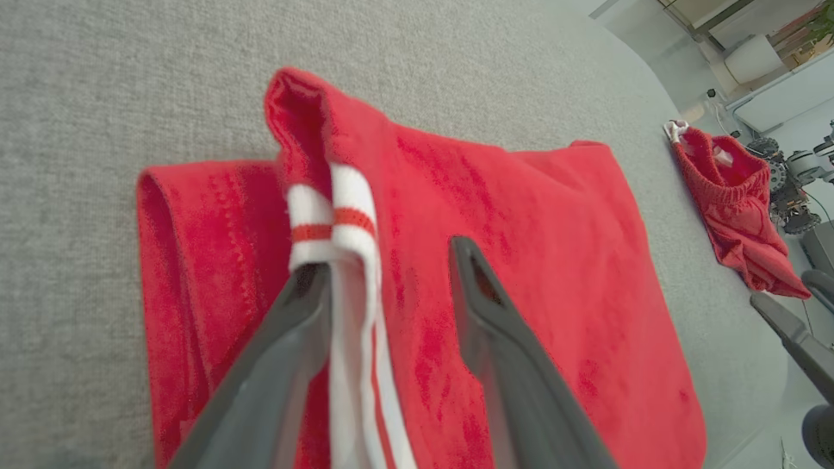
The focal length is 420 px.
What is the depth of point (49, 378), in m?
0.09
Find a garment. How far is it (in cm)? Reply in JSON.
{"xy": [725, 173], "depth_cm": 37.5}
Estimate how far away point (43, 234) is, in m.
0.09
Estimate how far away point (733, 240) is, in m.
0.35
